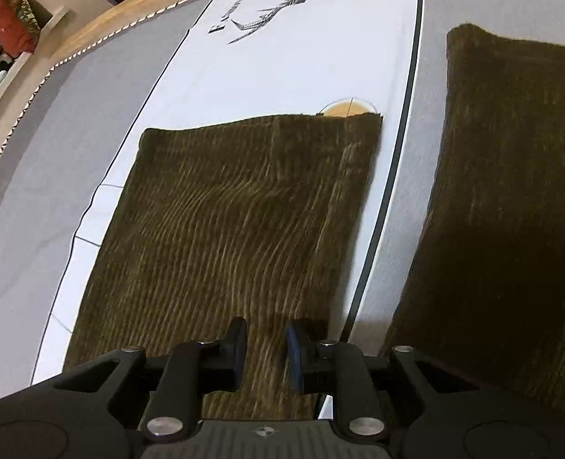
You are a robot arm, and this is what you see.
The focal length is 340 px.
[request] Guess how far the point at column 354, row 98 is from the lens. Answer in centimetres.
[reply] 25.0 cm
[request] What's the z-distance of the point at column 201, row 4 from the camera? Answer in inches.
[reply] 18.6 in
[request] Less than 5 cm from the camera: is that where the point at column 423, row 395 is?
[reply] no
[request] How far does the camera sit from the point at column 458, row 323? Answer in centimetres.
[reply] 13.2 cm
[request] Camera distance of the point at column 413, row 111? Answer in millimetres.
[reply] 223 mm
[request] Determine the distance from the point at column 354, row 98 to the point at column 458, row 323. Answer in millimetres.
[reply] 186 mm
